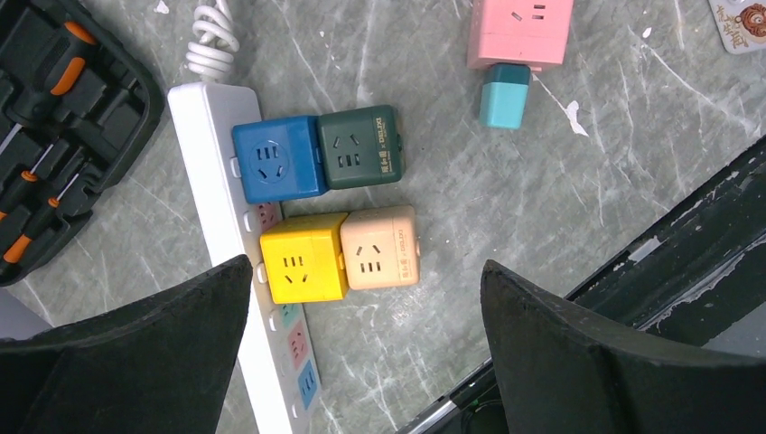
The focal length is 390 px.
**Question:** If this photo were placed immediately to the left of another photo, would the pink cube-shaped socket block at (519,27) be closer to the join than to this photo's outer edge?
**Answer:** yes

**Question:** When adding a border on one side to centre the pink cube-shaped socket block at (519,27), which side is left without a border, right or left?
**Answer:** left

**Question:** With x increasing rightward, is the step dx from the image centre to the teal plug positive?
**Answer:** yes

